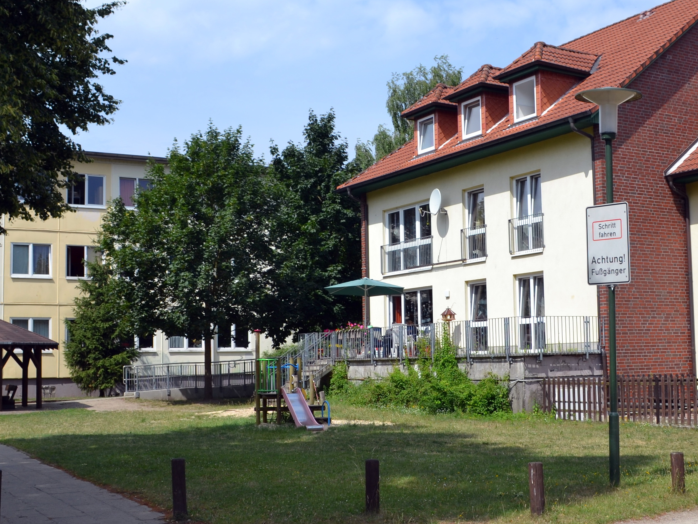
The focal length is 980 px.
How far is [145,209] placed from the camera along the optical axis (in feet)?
113

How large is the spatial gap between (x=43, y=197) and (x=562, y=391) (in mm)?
12813

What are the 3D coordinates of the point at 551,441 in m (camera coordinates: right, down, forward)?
(3.54, 3.13, 17.25)

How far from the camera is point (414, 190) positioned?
31436 millimetres

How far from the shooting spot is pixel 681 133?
2591 cm

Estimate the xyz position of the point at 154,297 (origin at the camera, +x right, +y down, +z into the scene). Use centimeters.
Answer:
(-660, 121, 3337)

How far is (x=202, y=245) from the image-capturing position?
32889 mm

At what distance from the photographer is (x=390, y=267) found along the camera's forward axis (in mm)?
32368

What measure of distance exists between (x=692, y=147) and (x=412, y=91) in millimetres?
22321

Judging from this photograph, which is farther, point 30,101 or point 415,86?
point 415,86

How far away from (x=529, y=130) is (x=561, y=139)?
0.86 meters

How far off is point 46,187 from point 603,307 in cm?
1477

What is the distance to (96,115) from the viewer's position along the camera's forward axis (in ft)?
47.7

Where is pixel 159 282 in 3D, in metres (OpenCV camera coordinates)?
(-6.45, 0.68, 33.42)

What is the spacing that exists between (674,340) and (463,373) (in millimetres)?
5530

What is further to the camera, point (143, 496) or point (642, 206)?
point (642, 206)

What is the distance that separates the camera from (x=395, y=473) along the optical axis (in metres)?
13.1

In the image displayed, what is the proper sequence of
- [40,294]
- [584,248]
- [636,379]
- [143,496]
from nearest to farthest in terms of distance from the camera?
1. [143,496]
2. [636,379]
3. [584,248]
4. [40,294]

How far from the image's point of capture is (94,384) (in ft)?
135

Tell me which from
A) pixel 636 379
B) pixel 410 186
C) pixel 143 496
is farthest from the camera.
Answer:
pixel 410 186

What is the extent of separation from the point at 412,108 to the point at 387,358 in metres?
8.35

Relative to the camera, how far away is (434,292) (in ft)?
98.7

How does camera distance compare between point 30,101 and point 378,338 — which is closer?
point 30,101
